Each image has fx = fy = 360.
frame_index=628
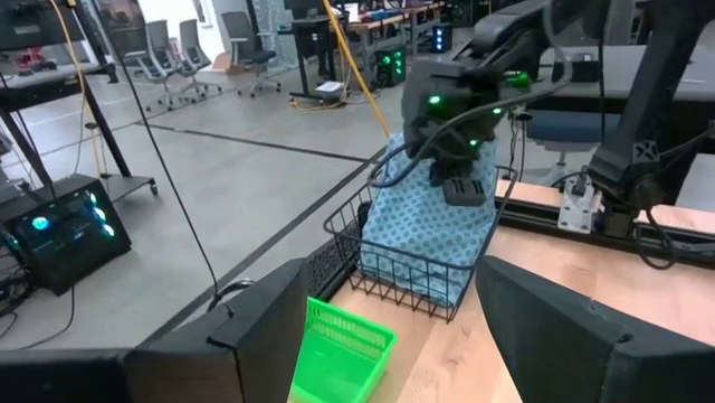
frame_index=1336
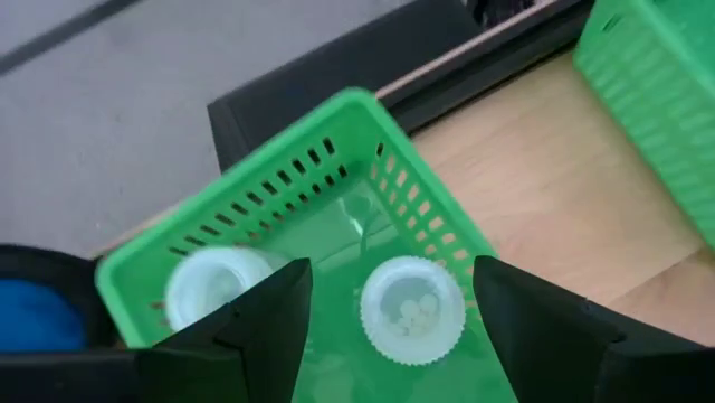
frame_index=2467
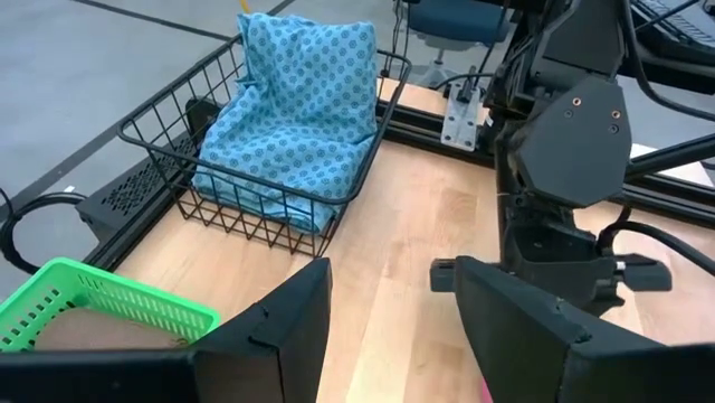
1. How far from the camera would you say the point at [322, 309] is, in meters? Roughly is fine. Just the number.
0.1
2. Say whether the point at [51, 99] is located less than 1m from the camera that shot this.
no
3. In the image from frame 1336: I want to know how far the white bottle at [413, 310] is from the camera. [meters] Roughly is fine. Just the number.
0.1
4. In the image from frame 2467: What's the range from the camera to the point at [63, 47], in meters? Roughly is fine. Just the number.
2.2
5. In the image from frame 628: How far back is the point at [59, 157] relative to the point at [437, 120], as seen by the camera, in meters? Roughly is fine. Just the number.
3.0
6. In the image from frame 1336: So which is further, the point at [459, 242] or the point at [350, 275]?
point at [350, 275]
